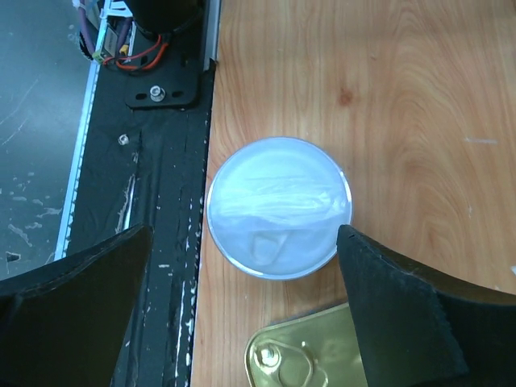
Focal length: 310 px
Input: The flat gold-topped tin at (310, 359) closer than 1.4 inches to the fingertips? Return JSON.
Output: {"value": false}
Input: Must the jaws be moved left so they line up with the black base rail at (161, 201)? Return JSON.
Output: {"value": true}
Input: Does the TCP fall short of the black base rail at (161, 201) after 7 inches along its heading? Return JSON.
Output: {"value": false}
